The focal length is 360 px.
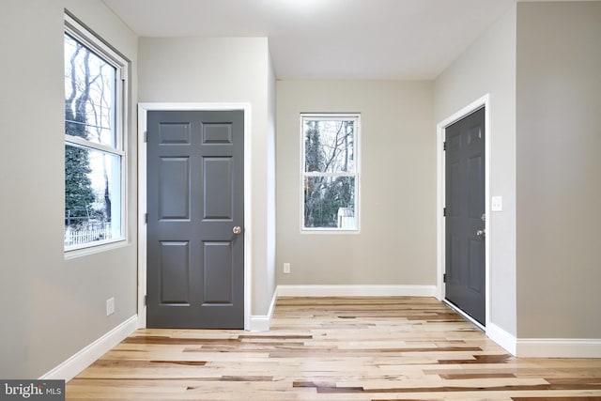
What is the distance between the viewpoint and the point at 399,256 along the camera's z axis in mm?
4449

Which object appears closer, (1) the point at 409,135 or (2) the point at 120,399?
(2) the point at 120,399

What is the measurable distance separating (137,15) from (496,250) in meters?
3.52

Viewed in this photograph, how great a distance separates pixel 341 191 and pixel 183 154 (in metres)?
2.05

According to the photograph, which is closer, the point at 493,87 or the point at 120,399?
the point at 120,399

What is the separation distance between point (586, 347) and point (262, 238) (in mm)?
2677

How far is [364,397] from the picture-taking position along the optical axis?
2.13 metres

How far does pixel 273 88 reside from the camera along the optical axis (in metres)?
4.08

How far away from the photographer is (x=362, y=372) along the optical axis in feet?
8.01

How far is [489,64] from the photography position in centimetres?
308

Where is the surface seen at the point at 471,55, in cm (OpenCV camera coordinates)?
(165, -139, 342)

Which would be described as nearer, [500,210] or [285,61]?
[500,210]

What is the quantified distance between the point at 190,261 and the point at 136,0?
2.16 meters

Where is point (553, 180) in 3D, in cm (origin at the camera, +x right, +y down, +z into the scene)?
(189, -15, 266)

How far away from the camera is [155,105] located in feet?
10.7

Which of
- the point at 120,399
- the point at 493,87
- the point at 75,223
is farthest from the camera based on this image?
the point at 493,87

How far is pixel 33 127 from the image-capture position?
6.58 feet

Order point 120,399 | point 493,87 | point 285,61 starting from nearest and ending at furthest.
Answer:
point 120,399 < point 493,87 < point 285,61

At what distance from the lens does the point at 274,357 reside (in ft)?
8.79

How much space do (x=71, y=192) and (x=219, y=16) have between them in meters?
1.76

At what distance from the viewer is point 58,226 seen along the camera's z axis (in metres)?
2.23

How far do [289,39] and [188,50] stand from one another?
3.08ft

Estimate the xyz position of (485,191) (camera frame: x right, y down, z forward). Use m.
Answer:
(1.66, -0.08, 3.19)
